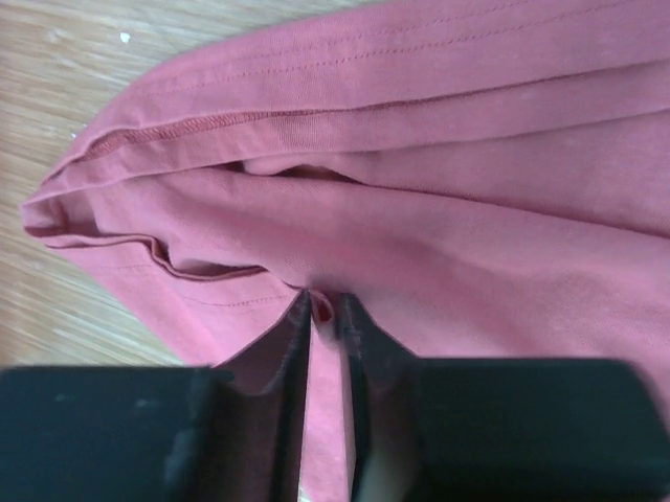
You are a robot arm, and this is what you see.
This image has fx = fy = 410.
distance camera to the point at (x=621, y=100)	11.1 cm
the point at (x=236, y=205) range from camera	16.1 cm
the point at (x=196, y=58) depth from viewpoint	14.7 cm
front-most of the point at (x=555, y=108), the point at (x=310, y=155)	The point at (x=555, y=108)
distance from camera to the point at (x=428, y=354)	15.8 cm
